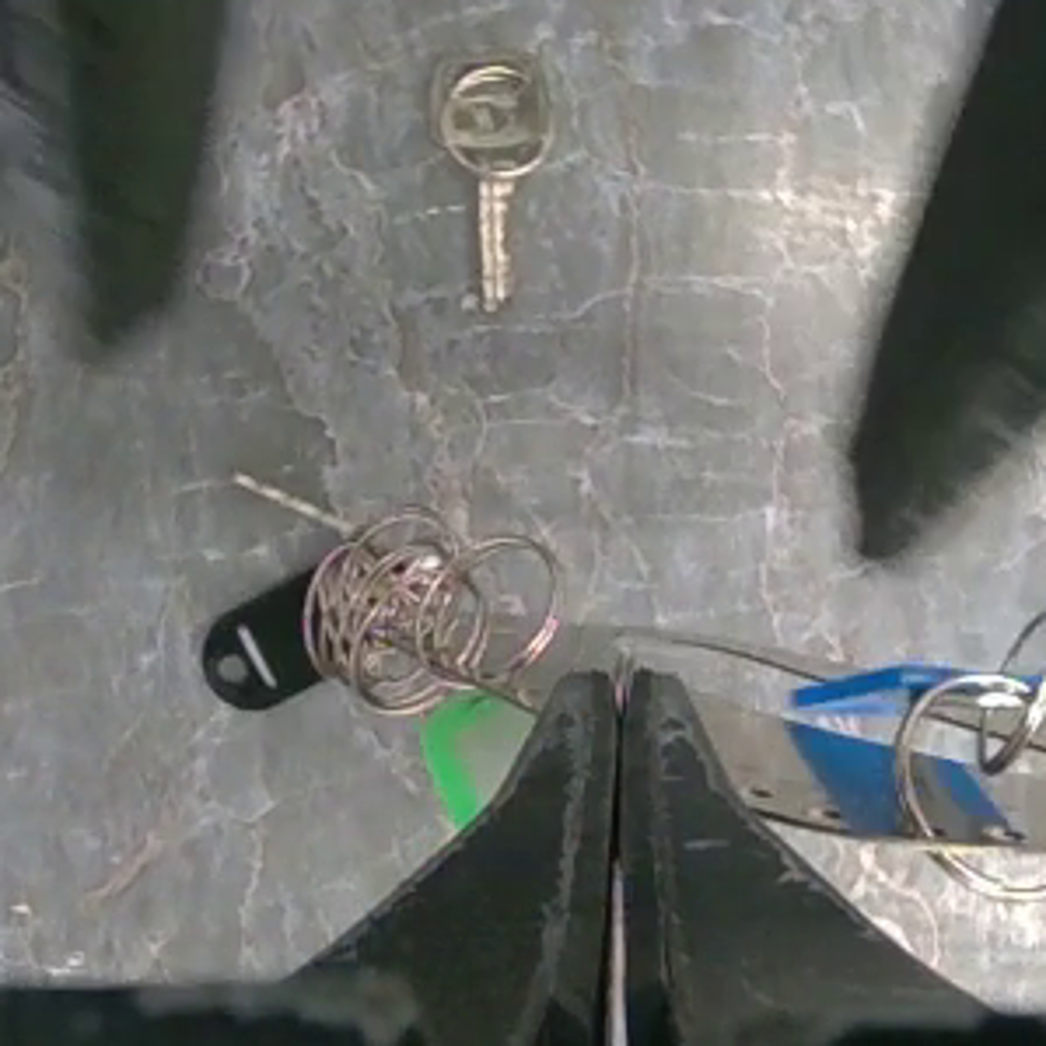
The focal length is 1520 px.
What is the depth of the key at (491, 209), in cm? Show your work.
True size ≈ 5.2 cm
Edges: (491, 57), (491, 309)
Size in the image = 309 - 57 = 252 px
Depth = focal length · true size / size in the image = 1520 · 5.2 / 252 = 31.4 cm
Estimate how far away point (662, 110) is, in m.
0.318
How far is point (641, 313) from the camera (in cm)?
32.0
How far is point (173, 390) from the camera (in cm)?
31.8
